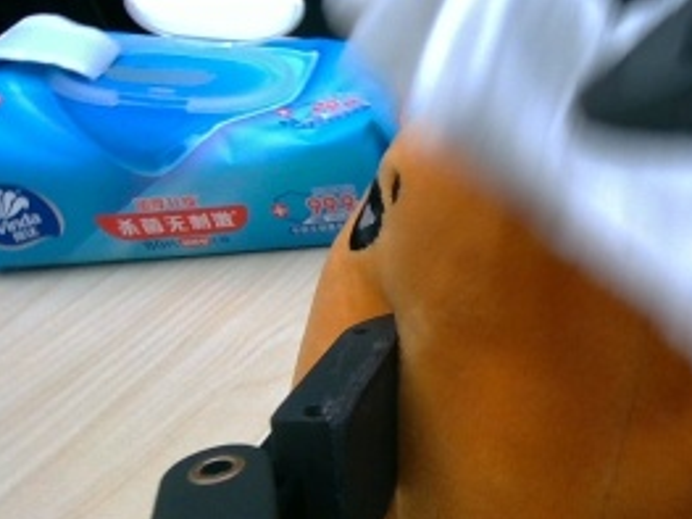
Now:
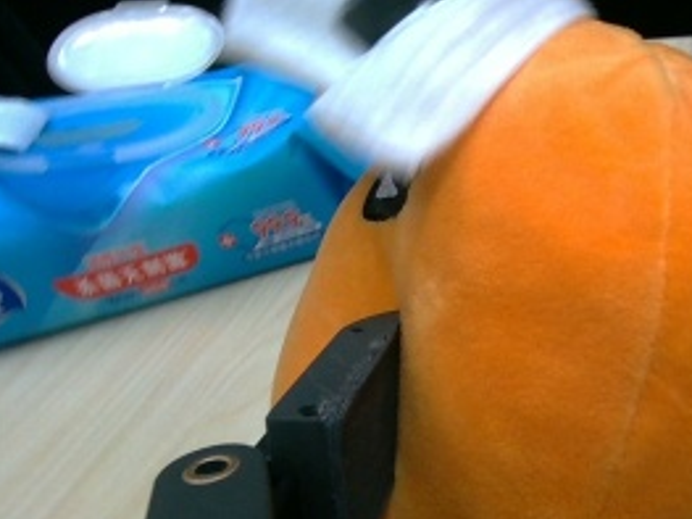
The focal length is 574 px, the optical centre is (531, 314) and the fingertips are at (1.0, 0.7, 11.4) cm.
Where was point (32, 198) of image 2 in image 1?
[94, 129]
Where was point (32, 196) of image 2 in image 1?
[95, 127]
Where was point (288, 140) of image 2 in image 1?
[364, 127]
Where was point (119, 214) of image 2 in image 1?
[181, 164]
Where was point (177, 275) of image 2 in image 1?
[221, 234]
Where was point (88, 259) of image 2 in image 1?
[137, 201]
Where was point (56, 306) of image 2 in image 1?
[92, 241]
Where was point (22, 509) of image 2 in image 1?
[28, 442]
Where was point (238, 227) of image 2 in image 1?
[293, 200]
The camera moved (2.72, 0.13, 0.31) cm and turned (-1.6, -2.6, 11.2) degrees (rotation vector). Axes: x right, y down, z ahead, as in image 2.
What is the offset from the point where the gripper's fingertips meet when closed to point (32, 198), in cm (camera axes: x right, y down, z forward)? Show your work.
Same point in image 1: (94, 129)
Lens distortion: small
Corrected for the turn = (94, 129) rotated by (1.6, 2.6, -11.2) degrees = (103, 202)
Shift in x = 103 − 32 = 71 px
Pixels from centre = 103 − 531 = -428 px
Depth = (focal length × move right − pixels from centre × move ahead) ÷ shift = (574 × 2.72 − (-428) × 0.31) ÷ 71 = (1561.28 − (-132.68)) ÷ 71 = 1693.96 ÷ 71 = 23.9 cm
Right of the camera ≈ -21.0 cm
Down from the camera ≈ -4.8 cm
Offset = (right, down, depth) − fingertips = (-21.0, -4.8, 23.9) − (1.0, 0.7, 11.4) = (-22.0, -5.5, 12.5) cm
Between the fingers? no
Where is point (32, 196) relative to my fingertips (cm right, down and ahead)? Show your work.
Same point in image 1: (95, 127)
Lens distortion: small
Corrected for the turn = (95, 127) rotated by (1.6, 2.6, -11.2) degrees = (103, 200)
Shift in x = 103 − 32 = 71 px
Pixels from centre = 103 − 531 = -428 px
Depth = (focal length × move right − pixels from centre × move ahead) ÷ shift = (574 × 2.72 − (-428) × 0.31) ÷ 71 = (1561.28 − (-132.68)) ÷ 71 = 1693.96 ÷ 71 = 23.9 cm
Right of the camera ≈ -21.0 cm
Down from the camera ≈ -4.9 cm
Offset = (right, down, depth) − fingertips = (-21.0, -4.9, 23.9) − (1.0, 0.7, 11.4) = (-22.0, -5.6, 12.5) cm
Between the fingers? no
